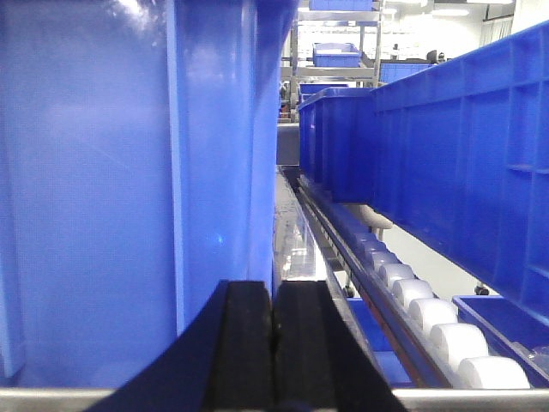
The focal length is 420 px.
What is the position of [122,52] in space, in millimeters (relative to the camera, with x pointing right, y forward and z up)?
(-51, 148, 47)

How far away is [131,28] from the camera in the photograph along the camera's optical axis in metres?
0.153

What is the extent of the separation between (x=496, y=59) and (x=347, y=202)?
0.344 m

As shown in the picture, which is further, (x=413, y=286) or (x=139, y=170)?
(x=413, y=286)

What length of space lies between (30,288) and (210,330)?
14.6 centimetres

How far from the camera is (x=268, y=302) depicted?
3.83 inches

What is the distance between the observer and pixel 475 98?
0.298 m

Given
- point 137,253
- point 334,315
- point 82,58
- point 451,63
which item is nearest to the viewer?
point 334,315

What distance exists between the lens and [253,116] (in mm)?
187

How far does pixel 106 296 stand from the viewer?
0.623ft

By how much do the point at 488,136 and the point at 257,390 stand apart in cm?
28.7

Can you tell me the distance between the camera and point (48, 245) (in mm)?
180

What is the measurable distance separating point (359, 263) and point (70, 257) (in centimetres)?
28.9

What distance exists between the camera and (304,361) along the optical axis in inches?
3.00

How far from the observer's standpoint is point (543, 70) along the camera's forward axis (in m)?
0.232

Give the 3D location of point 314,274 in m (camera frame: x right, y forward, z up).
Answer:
(0.040, 0.345, -0.073)

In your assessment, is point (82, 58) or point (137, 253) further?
point (137, 253)

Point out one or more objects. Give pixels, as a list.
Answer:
- steel rail [296, 240]
